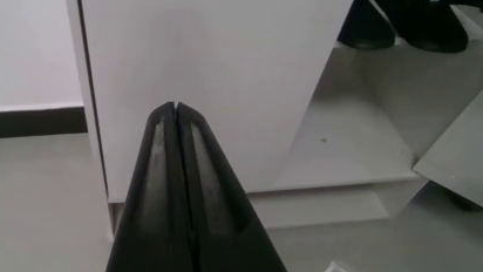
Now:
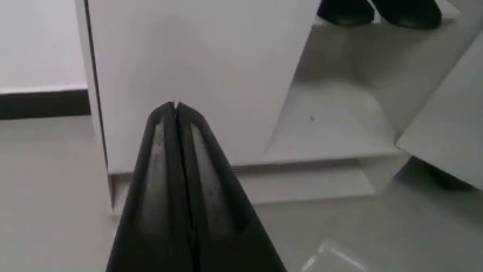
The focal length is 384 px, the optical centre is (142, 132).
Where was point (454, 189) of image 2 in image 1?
[471, 210]
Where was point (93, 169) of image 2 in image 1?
[91, 190]
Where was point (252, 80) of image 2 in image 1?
[265, 110]
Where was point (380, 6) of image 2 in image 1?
[400, 28]
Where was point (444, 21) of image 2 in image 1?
[470, 43]
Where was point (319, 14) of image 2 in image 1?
[340, 34]
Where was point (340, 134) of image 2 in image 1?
[354, 158]
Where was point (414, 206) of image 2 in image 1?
[430, 231]
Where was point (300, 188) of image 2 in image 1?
[310, 211]
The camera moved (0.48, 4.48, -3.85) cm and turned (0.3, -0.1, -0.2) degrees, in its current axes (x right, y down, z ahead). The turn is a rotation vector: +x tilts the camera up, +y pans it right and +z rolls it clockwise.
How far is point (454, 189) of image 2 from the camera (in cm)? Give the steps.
Match in image 1: (471, 210)
Lens distortion: too large to triangulate
Depth by eye ≈ 78.3 cm
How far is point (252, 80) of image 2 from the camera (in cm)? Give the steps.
Match in image 1: (265, 110)
Lens distortion: small
Corrected for the turn = (265, 110) rotated by (-0.3, 0.1, 0.2) degrees = (266, 112)
Parallax in y = 112 − 80 = 32 px
Pixels from centre = 112 − 132 = -20 px
Depth = (focal length × move down − pixels from centre × move ahead) / parallax = (384 × 4.48 − (-20) × (-3.85)) / 32 = (1720.32 − 77) / 32 = 1643.32 / 32 = 51.4 cm
